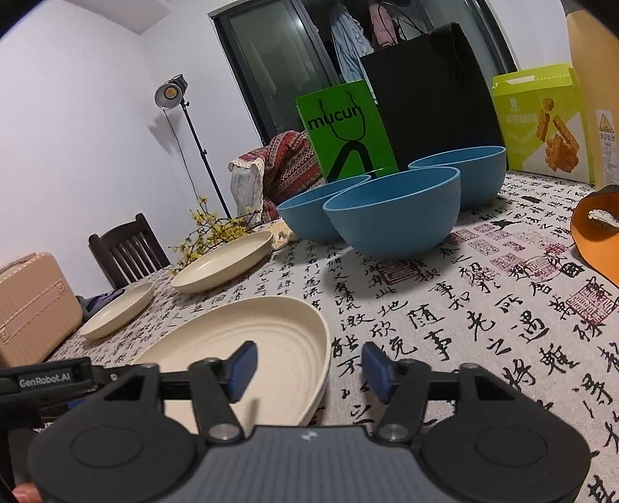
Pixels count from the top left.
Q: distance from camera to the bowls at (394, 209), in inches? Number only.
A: 8.9
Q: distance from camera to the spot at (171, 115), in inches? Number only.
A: 64.4
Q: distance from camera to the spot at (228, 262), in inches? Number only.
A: 20.9
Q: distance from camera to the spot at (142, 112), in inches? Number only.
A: 58.0
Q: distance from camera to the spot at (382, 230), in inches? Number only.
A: 9.7
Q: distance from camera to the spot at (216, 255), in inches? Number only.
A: 22.4
